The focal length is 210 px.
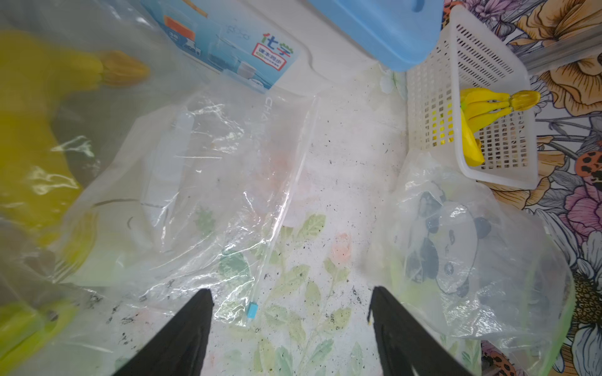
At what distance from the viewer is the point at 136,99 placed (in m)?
0.211

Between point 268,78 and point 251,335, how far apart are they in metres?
0.273

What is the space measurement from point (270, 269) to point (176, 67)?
24.3 cm

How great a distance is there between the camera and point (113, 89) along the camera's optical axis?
203 mm

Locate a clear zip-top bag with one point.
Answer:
[201,182]

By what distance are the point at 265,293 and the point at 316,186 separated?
14.8 centimetres

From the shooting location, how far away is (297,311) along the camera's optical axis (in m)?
0.280

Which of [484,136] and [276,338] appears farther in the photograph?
[484,136]

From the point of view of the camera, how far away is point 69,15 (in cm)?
19.1

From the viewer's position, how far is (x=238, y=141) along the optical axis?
257 millimetres

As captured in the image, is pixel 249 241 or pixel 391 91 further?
pixel 391 91

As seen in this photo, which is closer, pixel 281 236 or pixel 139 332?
pixel 139 332

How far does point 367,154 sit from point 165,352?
35.7 cm

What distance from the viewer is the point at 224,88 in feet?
0.827

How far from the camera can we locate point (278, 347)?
26.4cm

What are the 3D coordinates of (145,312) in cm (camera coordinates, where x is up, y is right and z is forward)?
(-11.7, -14.2, 20.2)

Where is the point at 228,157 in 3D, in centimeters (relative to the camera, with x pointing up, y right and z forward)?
(2.7, -7.8, 25.0)

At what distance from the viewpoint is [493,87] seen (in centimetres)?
52.3
